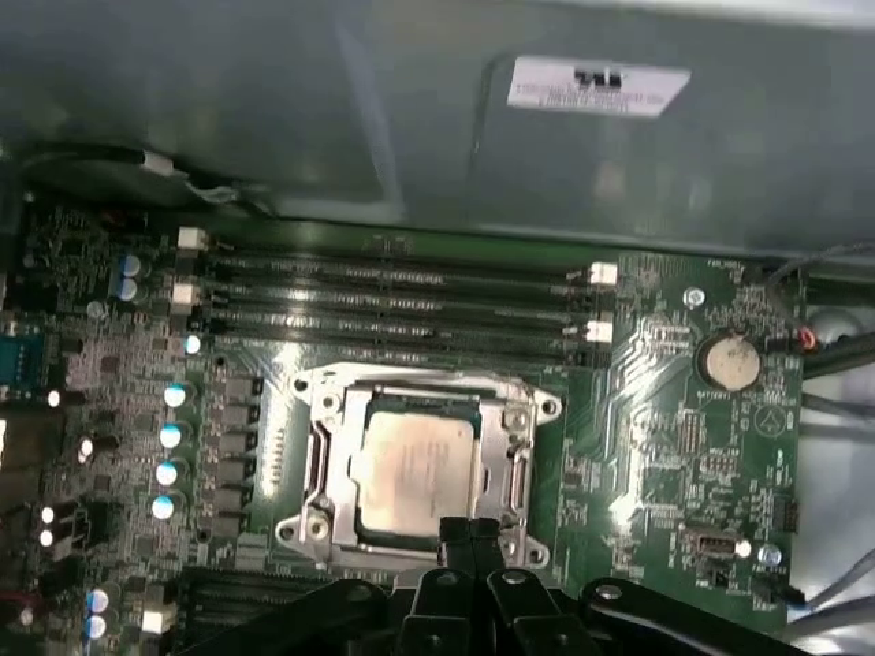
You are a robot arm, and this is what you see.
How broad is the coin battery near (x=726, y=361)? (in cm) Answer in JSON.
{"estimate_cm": 2.3}
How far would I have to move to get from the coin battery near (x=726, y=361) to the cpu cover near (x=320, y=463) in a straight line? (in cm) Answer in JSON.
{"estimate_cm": 15.5}
